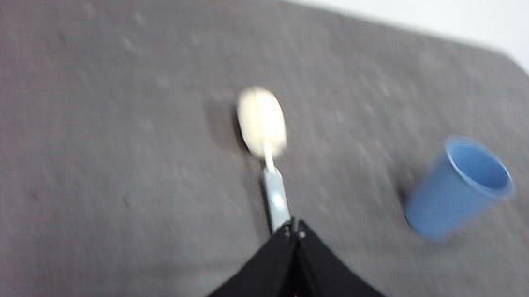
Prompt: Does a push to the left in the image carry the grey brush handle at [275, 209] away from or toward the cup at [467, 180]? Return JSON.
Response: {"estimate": "away from"}

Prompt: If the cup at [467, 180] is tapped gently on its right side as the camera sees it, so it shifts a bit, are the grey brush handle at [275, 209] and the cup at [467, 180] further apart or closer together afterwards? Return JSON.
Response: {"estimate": "closer together"}

